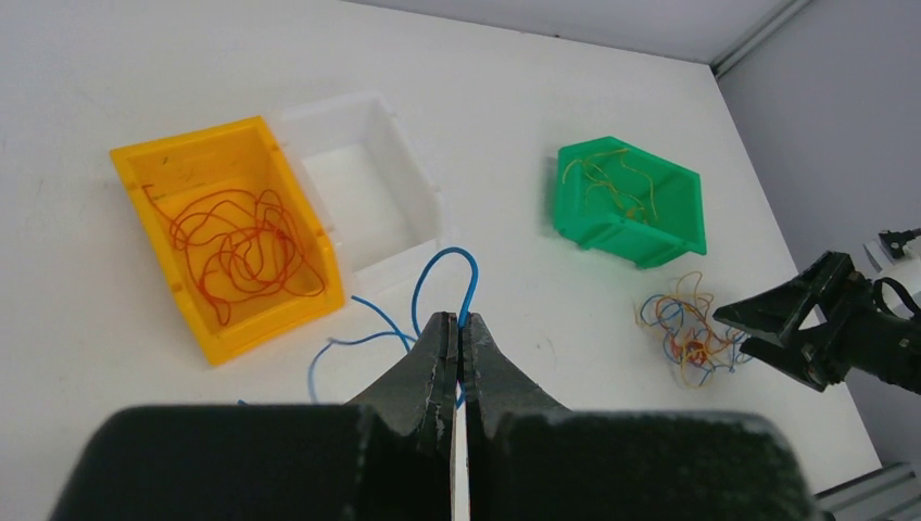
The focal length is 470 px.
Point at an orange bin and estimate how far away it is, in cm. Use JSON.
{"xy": [241, 243], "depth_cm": 43.0}
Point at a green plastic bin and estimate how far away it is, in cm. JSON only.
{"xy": [644, 208], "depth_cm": 63.5}
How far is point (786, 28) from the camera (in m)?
0.785
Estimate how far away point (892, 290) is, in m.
0.427
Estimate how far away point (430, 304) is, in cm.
48.7
